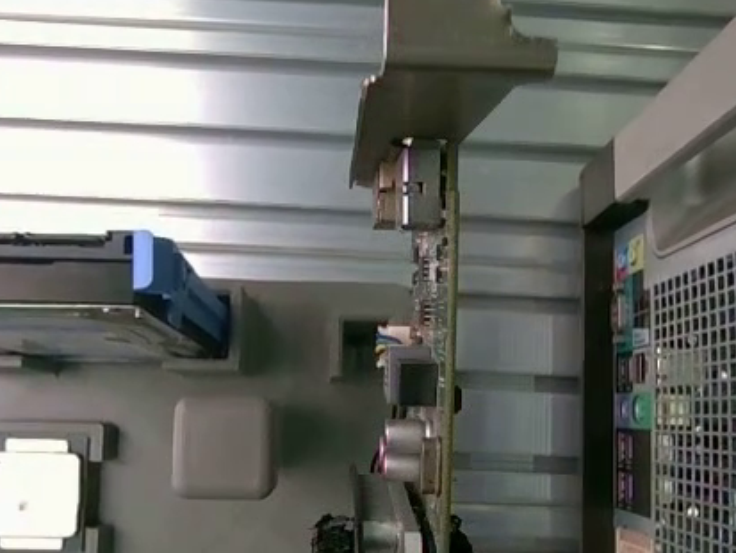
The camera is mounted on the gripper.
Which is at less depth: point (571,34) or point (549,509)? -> Point (549,509), by the look of it.
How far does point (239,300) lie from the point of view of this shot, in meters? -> Roughly 0.305m.
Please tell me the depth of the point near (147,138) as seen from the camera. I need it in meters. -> It's roughly 0.366m from the lens.
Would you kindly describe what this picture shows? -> A circuit board seen edge-on with a metal bracket at one end, surrounded by other computer parts, including a black and blue drive-like part and a panel with colourful ports, over a ridged metallic surface and a grey tray.
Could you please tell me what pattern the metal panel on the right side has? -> A grid of small holes
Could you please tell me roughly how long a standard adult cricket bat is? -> Just under one metre
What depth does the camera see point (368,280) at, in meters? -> 0.355m from the camera.
